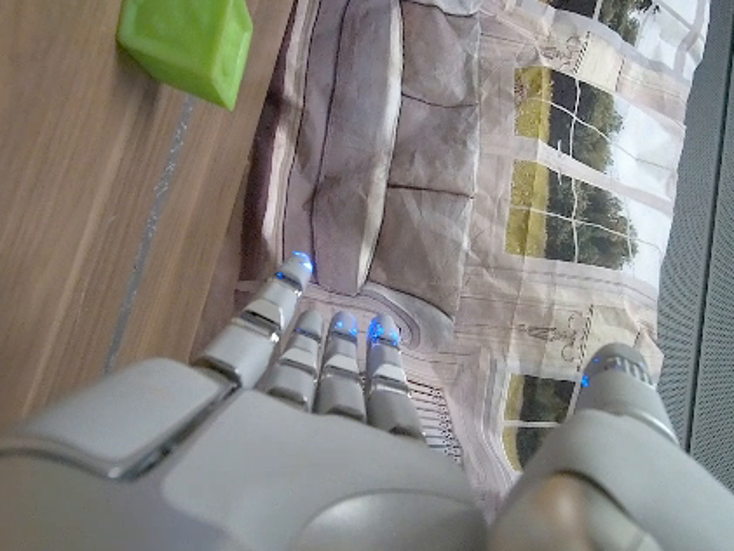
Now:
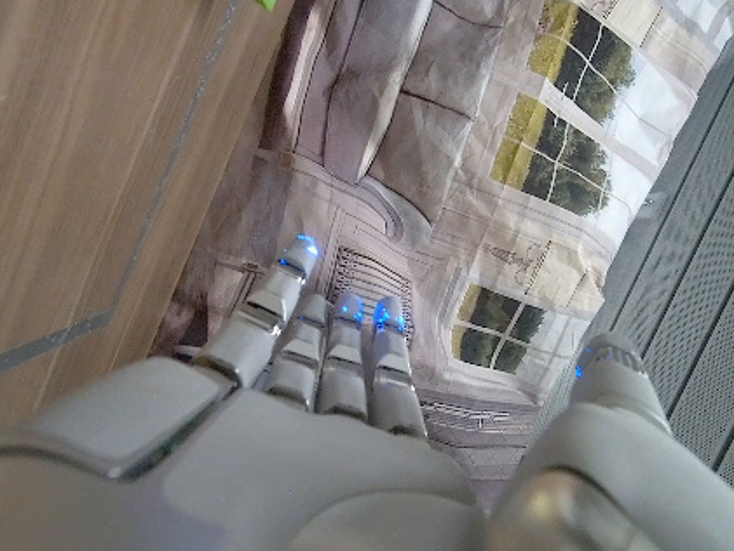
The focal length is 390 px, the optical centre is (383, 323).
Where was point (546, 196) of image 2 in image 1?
[573, 257]
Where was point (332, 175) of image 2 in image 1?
[328, 291]
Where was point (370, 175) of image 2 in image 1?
[371, 280]
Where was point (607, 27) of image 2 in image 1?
[582, 80]
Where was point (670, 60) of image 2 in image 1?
[647, 98]
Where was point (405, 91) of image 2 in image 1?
[392, 185]
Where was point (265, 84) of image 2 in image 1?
[238, 211]
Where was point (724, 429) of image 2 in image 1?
out of view
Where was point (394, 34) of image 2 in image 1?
[368, 133]
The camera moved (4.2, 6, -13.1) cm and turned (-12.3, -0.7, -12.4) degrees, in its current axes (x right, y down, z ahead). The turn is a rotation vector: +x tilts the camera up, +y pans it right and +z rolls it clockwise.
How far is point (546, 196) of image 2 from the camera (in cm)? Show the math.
In image 1: (573, 257)
Lens distortion: small, but non-square pixels can throw off triangulation
Depth ≈ 75.5 cm
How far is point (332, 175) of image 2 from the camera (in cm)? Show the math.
In image 1: (328, 291)
Lens distortion: small, but non-square pixels can throw off triangulation
Depth ≈ 69.6 cm
